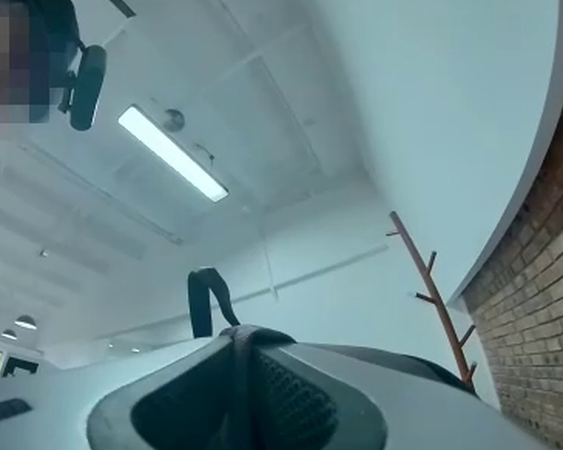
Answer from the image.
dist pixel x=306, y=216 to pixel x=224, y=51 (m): 1.87
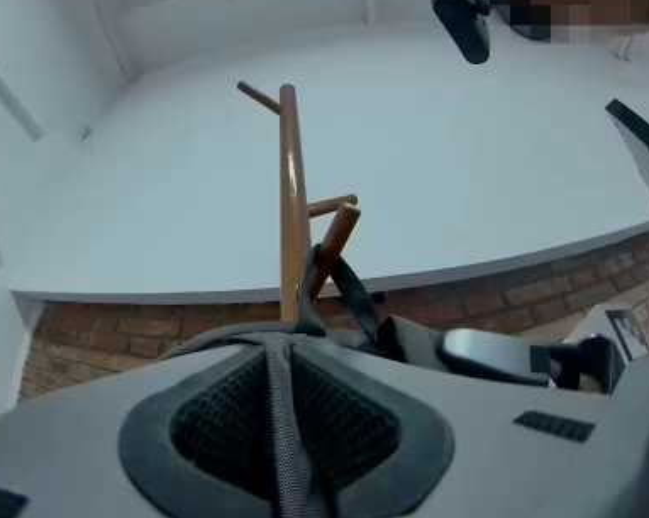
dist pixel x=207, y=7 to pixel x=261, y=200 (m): 1.53
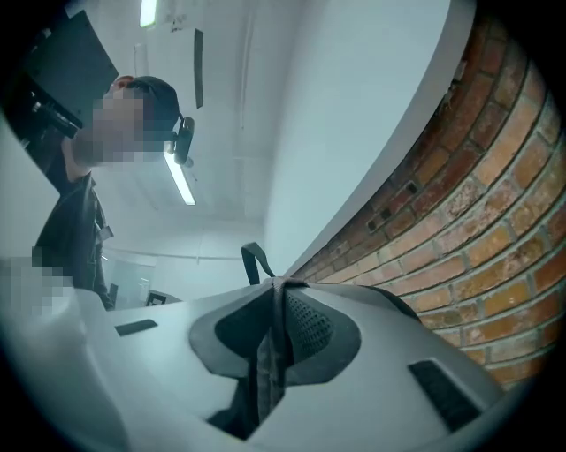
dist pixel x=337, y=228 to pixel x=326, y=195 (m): 0.15
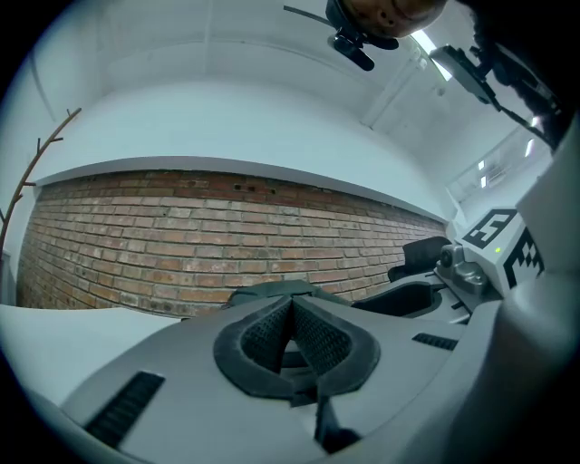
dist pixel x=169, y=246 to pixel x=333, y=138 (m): 1.32
